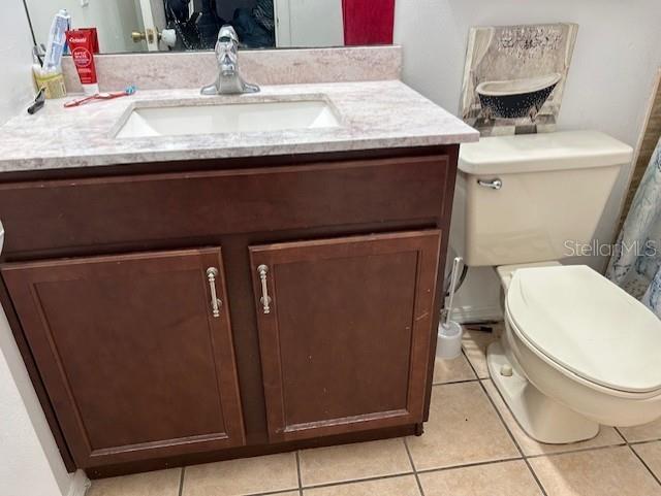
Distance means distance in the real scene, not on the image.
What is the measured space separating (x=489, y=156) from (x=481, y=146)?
2.7 inches

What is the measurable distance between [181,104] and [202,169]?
43 centimetres

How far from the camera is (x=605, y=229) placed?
1765 millimetres

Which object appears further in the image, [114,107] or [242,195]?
[114,107]

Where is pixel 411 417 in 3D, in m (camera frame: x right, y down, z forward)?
(0.21, 0.44, 1.35)

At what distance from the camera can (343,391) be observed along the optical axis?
50.1 inches

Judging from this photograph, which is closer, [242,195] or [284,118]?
[242,195]

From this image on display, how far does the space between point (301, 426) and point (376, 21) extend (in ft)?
3.63

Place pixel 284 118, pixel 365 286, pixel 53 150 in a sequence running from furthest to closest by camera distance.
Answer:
pixel 284 118 → pixel 365 286 → pixel 53 150

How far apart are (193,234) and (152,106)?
1.54 ft

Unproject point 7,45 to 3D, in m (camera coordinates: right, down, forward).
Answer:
(-0.73, -0.46, 1.16)

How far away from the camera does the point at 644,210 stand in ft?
5.09

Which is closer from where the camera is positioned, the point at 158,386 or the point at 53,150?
the point at 53,150

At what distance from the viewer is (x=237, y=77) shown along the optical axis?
1315 mm

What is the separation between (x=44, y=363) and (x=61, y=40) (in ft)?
2.57

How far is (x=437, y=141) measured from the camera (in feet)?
3.30

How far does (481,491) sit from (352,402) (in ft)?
1.33

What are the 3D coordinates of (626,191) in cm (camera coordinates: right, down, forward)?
(98, -19, 170)

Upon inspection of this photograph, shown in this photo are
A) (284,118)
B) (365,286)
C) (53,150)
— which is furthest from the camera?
(284,118)

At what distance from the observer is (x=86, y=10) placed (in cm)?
135

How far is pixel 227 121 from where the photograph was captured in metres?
1.34

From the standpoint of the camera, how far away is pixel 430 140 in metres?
1.00

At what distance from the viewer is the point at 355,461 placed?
1397 millimetres
